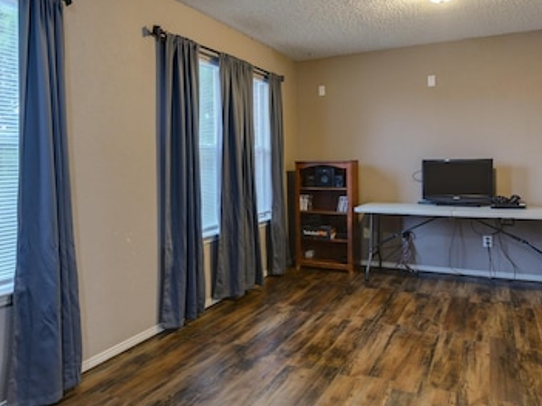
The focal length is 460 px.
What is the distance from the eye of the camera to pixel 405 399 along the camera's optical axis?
2.56 m

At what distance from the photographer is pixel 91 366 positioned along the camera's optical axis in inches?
112

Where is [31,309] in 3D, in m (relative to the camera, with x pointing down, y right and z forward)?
(0.54, -1.24, 2.36)

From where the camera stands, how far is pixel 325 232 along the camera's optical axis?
536cm

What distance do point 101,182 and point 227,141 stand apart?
151cm

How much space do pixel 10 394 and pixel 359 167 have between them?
13.8ft

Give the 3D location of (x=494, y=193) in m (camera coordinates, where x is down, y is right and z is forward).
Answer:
(-0.11, 2.26, 4.89)

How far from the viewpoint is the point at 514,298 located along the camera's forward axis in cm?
433

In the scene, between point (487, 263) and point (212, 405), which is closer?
point (212, 405)

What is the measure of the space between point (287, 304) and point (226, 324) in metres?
0.71

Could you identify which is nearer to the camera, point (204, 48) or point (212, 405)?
point (212, 405)

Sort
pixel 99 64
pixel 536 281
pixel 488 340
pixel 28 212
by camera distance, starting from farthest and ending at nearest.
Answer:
pixel 536 281
pixel 488 340
pixel 99 64
pixel 28 212

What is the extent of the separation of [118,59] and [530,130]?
4.07 metres

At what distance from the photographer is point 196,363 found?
2965mm

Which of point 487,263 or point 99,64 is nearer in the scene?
point 99,64

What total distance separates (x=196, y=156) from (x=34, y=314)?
1677 mm

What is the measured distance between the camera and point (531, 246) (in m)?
4.86

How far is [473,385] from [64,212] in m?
2.44

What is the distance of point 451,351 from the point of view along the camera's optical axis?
319 centimetres

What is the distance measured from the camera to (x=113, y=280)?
2.97 metres

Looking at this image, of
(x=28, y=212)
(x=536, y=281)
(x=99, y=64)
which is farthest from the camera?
(x=536, y=281)

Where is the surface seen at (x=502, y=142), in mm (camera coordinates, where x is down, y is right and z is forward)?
(-637, 2368, 4909)

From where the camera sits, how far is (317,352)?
3.17m
